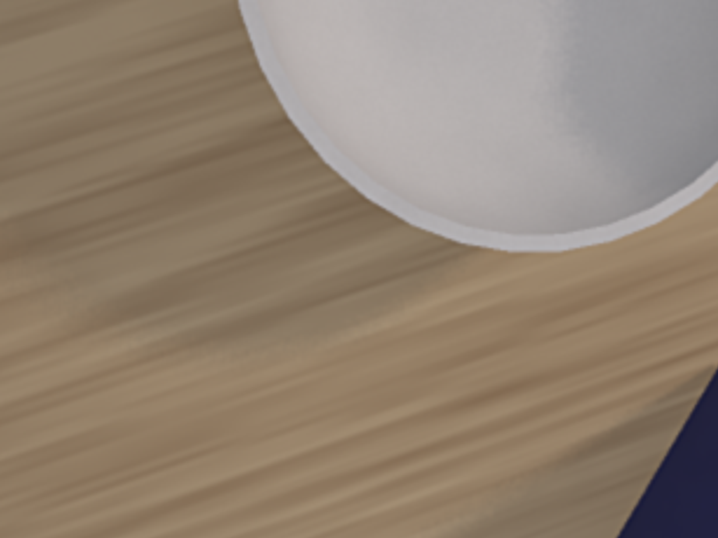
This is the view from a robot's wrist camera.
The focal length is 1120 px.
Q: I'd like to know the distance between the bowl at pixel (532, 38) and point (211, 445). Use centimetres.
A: That's roughly 10.3cm.
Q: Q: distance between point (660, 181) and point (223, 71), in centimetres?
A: About 8.5cm apart.
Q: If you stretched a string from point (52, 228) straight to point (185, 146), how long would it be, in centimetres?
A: ~2.9cm
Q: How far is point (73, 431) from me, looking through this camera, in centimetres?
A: About 22.0cm.
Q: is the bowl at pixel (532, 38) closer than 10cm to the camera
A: nope
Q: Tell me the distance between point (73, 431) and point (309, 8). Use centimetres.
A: About 9.3cm apart.
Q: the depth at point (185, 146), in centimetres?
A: Somewhere near 21.7cm.
